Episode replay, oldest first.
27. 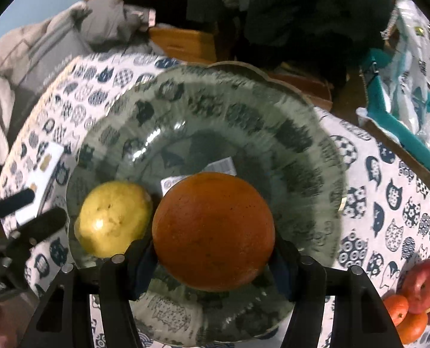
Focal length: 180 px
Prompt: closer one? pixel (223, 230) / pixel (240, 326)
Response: Pixel (223, 230).

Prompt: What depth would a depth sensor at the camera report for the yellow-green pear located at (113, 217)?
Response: 4.8 inches.

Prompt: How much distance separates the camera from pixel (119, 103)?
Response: 7.2 inches.

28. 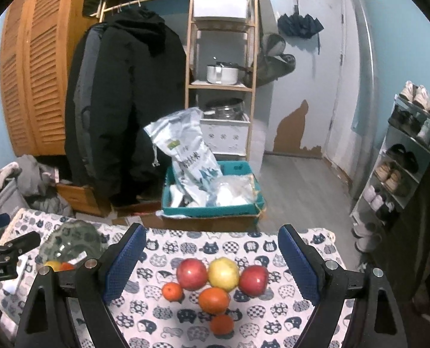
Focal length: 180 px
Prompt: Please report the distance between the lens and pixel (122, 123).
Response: 22.5 inches.

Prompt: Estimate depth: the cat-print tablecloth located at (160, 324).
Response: 10.6 inches.

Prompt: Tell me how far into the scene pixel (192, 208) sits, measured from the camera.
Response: 23.3 inches.

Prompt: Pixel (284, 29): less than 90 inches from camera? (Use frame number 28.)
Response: Yes.

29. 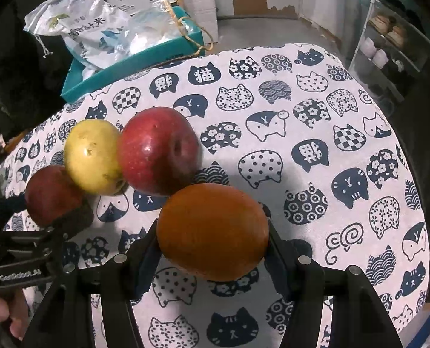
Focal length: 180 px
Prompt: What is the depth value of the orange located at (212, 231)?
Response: 3.1 inches.

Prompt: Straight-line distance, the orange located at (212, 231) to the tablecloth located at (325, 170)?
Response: 5.1 inches.

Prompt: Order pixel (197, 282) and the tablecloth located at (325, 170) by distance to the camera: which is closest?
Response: Pixel (197, 282).

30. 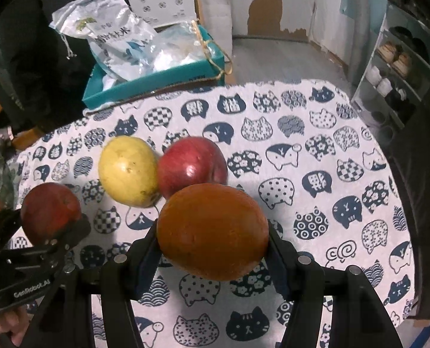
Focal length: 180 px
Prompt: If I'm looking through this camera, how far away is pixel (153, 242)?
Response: 3.4 inches.

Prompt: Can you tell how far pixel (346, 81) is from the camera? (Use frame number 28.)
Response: 48.5 inches.

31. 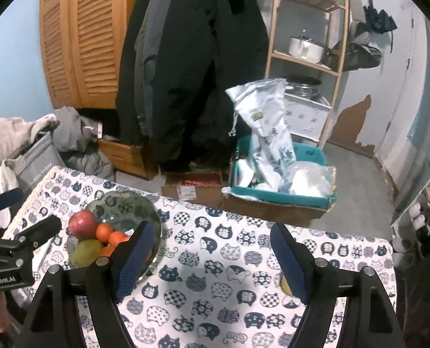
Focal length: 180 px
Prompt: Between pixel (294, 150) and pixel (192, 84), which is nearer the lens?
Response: Pixel (192, 84).

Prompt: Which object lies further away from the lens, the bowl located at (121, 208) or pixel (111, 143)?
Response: Pixel (111, 143).

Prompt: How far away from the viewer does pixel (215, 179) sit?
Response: 33.4 inches.

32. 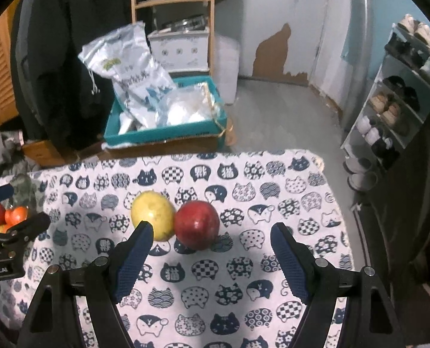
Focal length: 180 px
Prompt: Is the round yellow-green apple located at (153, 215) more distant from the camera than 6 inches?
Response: Yes.

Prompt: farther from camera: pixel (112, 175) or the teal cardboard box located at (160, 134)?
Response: The teal cardboard box located at (160, 134).

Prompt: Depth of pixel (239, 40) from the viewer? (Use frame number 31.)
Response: 18.4 inches.

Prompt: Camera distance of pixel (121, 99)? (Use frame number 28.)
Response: 21.4 inches.

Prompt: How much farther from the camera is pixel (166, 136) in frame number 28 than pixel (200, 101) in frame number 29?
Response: 15.1 inches.

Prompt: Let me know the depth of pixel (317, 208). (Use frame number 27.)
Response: 4.7 inches.

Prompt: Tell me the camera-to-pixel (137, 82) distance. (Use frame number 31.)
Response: 20.3 inches.

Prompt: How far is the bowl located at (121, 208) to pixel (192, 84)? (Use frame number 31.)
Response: 15.5 inches.

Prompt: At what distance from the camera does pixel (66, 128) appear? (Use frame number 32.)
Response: 19.3 inches.

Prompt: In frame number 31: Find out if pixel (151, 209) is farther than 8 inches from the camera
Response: Yes.

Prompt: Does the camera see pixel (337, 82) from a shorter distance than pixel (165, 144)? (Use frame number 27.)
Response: No.

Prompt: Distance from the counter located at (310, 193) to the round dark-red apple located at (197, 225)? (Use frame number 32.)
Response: 8.6 inches.

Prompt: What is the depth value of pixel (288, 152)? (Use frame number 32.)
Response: 14.4 inches.

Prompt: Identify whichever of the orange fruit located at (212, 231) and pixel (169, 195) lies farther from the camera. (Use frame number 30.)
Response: Pixel (169, 195).

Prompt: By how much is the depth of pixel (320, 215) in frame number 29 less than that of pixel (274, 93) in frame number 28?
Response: 51.3 inches.

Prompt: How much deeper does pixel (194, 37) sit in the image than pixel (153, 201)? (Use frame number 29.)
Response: 5.5 inches.

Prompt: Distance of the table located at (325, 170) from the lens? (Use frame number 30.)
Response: 7.7 inches.

